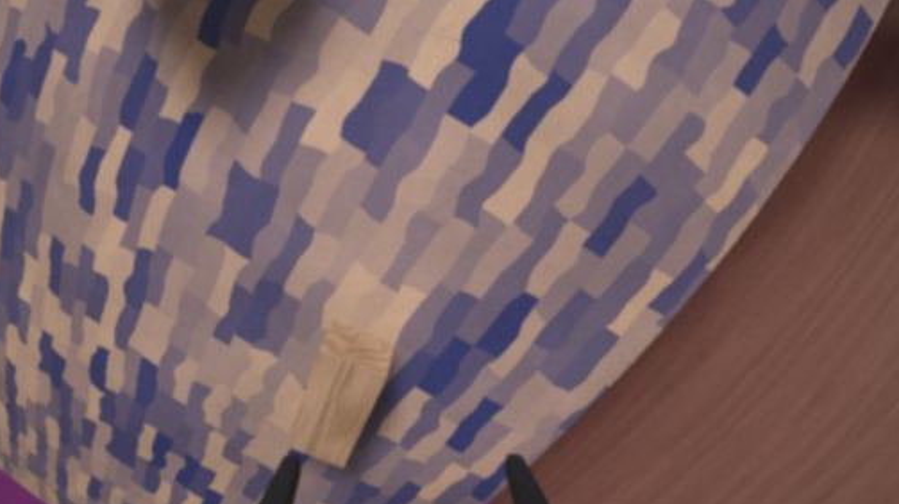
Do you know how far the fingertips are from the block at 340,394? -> 79 millimeters
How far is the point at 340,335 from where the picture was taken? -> 197 millimeters
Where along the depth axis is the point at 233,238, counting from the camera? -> 193 millimeters
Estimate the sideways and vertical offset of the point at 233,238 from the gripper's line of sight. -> Left by 68 millimeters, then up by 33 millimeters
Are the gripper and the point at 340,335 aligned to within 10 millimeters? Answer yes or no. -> No
